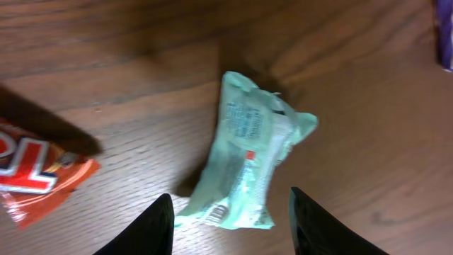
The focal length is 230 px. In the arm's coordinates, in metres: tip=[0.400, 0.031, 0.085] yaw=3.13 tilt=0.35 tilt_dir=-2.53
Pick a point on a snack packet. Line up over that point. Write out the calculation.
Snack packet: at (262, 127)
Spot straight below the gripper: (191, 144)
Gap right in the image: about 0.038 m
Gap up in the image: about 0.023 m
Image right, in the arm's axes = (cos(yaw), sin(yaw)) = (cos(3.13), sin(3.13)) = (-1.000, 0.012)
Image up, in the arm's axes = (-sin(yaw), cos(yaw)) = (-0.012, -1.000)
Move = gap right * image right + gap up * image up = 0.038 * (-1.000, 0.012) + 0.023 * (-0.012, -1.000) = (-0.038, -0.023) m
New position = tip + move = (0.400, 0.031) + (-0.038, -0.023) = (0.362, 0.008) m
Distance to move = sqrt((-0.038)^2 + (-0.023)^2) = 0.044 m
Already lined up (within 0.02 m)? 0.044 >= 0.02, so no
